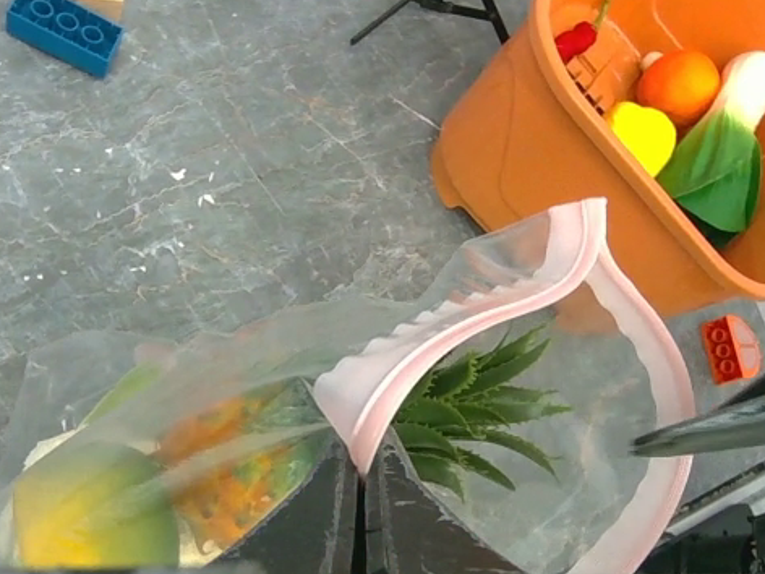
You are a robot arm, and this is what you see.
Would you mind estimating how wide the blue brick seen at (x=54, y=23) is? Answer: 0.038m
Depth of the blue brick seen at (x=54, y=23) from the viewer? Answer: 0.442m
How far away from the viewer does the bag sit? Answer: 0.241m
